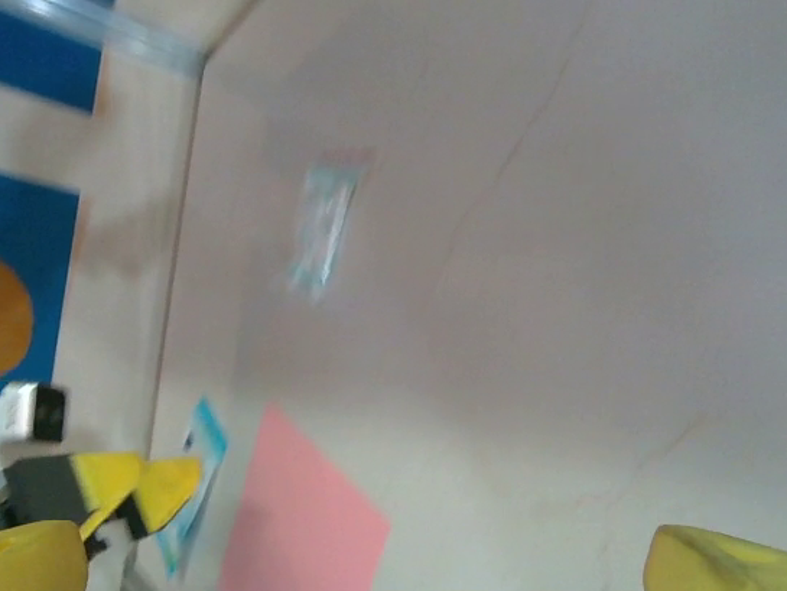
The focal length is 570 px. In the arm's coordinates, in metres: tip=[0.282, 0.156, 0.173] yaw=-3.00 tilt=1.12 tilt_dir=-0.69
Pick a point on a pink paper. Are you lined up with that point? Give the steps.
Pink paper: pixel (308, 538)
Spot straight below the gripper: (764, 526)
Offset right in the image ~ -0.295 m
Offset up in the image ~ -0.022 m
Image right, in the arm's axes = (cos(yaw), sin(yaw)) = (cos(-3.00), sin(-3.00)) = (-0.990, -0.141)
Image up, in the arm's axes = (-sin(yaw), cos(yaw)) = (0.141, -0.990)
Move = offset right * image right + offset up * image up = -0.295 * (-0.990, -0.141) + (-0.022) * (0.141, -0.990) = (0.289, 0.063) m
New position = tip + move = (0.282, 0.156) + (0.289, 0.063) = (0.571, 0.219) m
Distance to move = sqrt(0.289**2 + 0.063**2) = 0.296 m
Lined up (within 0.02 m)? 0.296 >= 0.02, so no
